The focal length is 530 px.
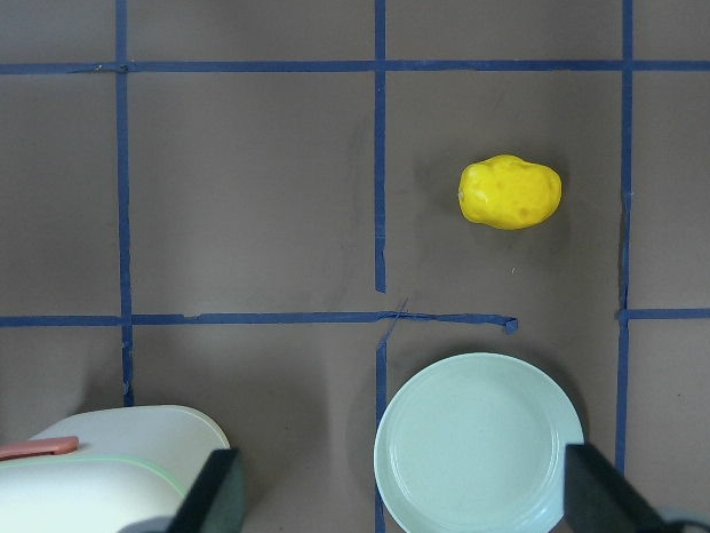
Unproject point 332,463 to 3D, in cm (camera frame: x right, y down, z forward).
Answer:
(-2.2, 19.3, 51.8)

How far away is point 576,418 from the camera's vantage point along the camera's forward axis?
49.0cm

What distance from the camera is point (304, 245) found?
0.50 meters

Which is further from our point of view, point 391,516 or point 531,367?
point 391,516

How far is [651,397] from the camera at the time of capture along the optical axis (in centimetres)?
51.1

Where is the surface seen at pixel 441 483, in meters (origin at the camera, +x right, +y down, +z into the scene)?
(0.083, 0.208, 0.507)

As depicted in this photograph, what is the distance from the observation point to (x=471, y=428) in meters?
0.50

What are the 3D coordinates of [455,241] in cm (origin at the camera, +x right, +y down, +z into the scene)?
(9.6, -2.4, 50.3)

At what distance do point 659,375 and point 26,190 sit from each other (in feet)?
2.07

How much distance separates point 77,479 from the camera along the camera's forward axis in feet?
1.15

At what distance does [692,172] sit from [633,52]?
127 millimetres

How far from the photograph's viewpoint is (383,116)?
495 mm

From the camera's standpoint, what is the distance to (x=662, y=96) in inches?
19.40

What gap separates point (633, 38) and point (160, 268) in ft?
1.63

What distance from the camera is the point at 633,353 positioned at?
1.669 ft

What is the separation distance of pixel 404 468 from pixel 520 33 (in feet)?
1.39

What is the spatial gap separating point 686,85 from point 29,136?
622 mm

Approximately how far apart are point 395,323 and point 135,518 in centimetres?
26.7

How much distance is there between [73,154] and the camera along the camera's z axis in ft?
1.64
